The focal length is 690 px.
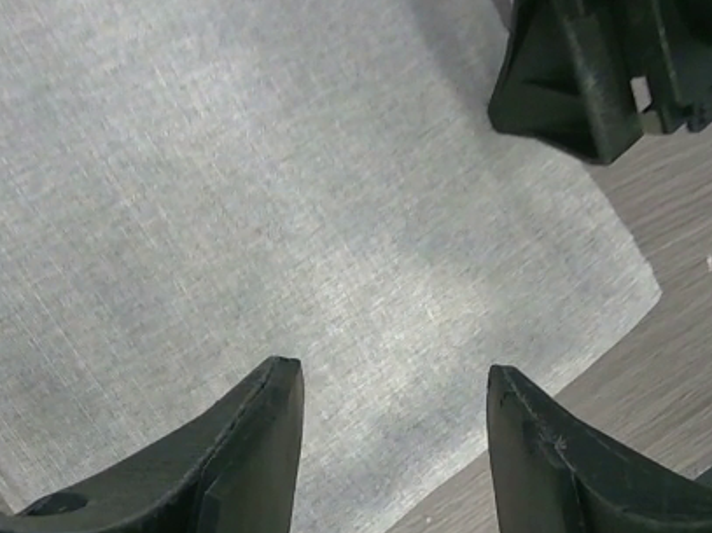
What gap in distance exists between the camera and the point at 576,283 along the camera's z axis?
0.299 meters

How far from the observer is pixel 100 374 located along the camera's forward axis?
0.803ft

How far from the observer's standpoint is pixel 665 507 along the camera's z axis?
6.5 cm

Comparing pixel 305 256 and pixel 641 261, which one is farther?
pixel 641 261

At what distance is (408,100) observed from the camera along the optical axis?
0.944 ft

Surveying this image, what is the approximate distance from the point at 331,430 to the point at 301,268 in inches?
2.54

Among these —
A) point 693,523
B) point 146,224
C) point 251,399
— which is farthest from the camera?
point 146,224

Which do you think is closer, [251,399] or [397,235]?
[251,399]

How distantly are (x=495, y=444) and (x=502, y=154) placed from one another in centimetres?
19.5

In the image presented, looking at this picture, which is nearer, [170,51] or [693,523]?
[693,523]

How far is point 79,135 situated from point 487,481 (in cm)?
21.2

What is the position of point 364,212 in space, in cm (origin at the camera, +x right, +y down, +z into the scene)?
(0.4, -2.2, 27.7)

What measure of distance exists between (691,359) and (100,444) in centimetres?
27.3

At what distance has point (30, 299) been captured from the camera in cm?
24.0

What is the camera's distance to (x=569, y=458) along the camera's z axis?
0.087 metres

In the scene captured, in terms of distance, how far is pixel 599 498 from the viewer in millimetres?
70

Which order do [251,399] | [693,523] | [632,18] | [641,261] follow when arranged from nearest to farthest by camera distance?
[693,523] → [251,399] → [632,18] → [641,261]

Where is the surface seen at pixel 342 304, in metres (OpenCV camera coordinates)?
(-0.005, 0.015, 0.272)

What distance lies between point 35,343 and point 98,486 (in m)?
0.174

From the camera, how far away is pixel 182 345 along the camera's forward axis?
0.830ft

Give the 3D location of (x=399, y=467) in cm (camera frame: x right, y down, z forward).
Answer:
(1.7, 7.9, 26.8)

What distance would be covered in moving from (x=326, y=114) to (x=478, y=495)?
17.3cm

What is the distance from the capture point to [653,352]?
324mm
